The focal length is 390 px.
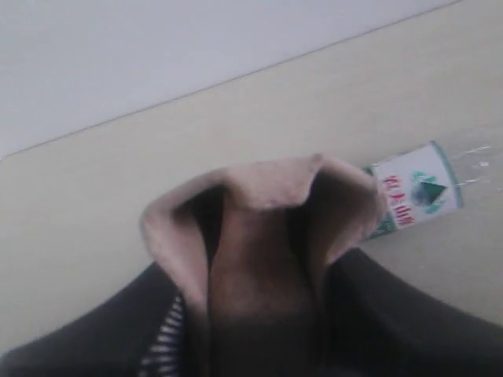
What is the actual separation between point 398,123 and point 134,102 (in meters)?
0.33

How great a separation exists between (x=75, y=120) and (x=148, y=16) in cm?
24.2

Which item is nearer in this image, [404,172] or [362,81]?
[404,172]

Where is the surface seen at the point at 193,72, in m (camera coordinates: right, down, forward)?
(-0.067, -0.117, 0.455)

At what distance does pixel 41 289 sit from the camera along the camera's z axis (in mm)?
500

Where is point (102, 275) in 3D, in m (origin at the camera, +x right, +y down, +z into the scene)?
(-0.179, 0.128, 0.474)

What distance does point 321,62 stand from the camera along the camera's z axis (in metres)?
0.45

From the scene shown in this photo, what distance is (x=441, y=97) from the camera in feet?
1.29

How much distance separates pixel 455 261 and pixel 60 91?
18.06 inches

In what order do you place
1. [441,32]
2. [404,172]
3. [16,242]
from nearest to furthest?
1. [404,172]
2. [441,32]
3. [16,242]

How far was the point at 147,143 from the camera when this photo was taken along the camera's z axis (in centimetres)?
51.5

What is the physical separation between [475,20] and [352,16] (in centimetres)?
12.8

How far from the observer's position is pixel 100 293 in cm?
46.7

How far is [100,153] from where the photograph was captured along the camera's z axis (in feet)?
1.77

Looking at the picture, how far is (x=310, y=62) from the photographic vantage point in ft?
1.50

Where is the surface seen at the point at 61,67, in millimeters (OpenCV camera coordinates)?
(-202, -111, 419)

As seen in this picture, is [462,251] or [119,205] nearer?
[462,251]

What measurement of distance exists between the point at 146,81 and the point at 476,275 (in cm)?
39.7

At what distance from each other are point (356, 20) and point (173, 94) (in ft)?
0.78

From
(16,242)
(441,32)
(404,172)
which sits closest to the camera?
(404,172)

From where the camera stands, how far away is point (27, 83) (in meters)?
0.44

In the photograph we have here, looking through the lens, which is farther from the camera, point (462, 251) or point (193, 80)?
point (193, 80)

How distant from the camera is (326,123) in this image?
1.413ft
